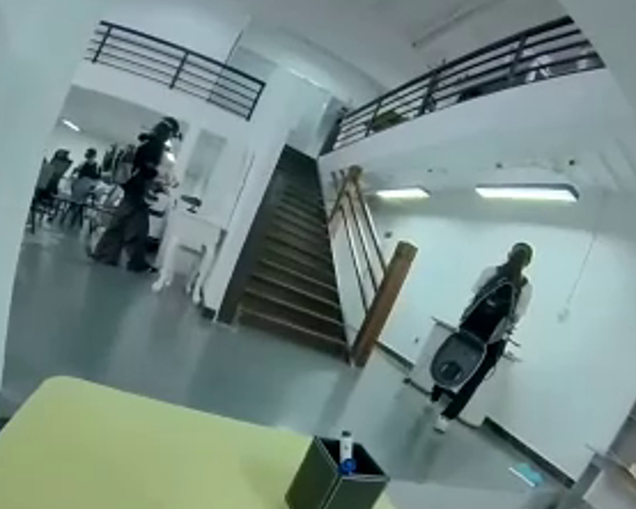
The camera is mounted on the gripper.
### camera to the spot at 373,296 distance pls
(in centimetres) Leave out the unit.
334.8

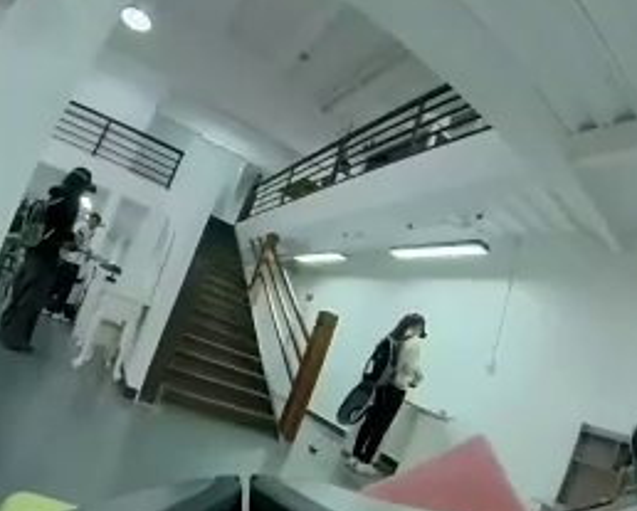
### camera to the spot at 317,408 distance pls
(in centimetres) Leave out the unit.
451.7

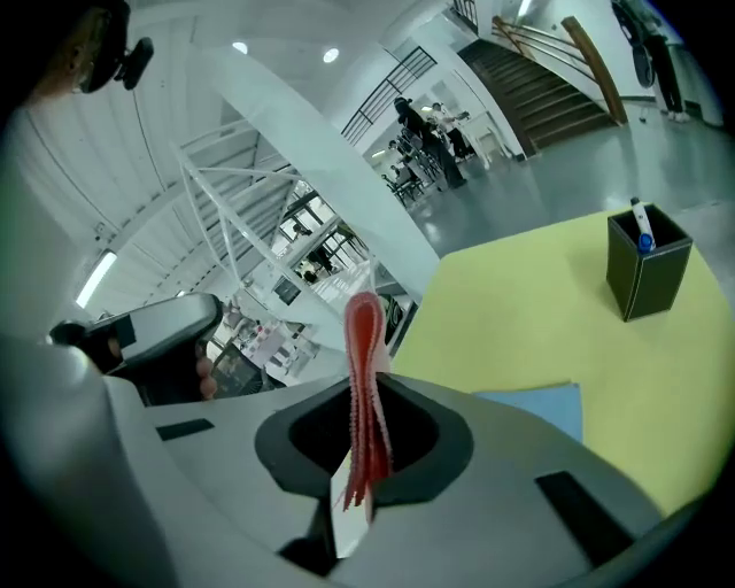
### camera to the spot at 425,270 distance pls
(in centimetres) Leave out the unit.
104.3

